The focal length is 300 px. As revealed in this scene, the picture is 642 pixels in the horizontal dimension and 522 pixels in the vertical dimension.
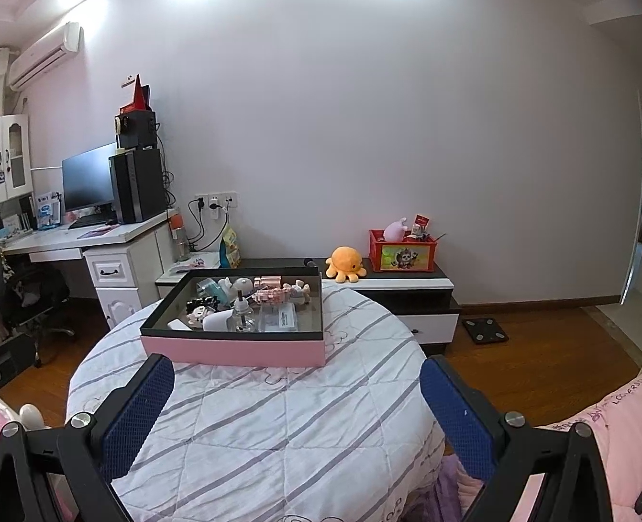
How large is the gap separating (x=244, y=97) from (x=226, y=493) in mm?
1613

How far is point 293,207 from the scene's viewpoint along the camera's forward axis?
1571 mm

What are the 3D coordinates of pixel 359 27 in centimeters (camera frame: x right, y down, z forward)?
(24.2, -126.8, 122.1)

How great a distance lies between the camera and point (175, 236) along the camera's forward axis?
1480 mm

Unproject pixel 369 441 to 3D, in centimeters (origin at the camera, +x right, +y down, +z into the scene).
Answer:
(5.6, 19.3, 27.3)

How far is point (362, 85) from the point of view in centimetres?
134.1

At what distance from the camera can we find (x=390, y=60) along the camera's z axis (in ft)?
4.228

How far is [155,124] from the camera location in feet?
4.259

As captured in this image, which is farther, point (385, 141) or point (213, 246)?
point (213, 246)

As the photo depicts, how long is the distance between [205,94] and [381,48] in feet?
3.227

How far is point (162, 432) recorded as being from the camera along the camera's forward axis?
0.265m

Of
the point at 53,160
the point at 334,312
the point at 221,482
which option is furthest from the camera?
the point at 53,160

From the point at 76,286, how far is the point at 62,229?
0.629m

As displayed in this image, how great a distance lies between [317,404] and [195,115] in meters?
1.587

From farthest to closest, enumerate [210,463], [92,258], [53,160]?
[53,160] → [92,258] → [210,463]

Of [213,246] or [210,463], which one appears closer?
[210,463]

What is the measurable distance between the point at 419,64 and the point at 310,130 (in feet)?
2.407

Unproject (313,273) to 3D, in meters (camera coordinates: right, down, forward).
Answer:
(-0.015, 0.025, 0.597)

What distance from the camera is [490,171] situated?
4.862ft

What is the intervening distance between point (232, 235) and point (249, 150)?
46.7 centimetres

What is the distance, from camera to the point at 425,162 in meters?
1.479

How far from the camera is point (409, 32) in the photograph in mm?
1223

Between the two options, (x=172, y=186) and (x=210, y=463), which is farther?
(x=172, y=186)
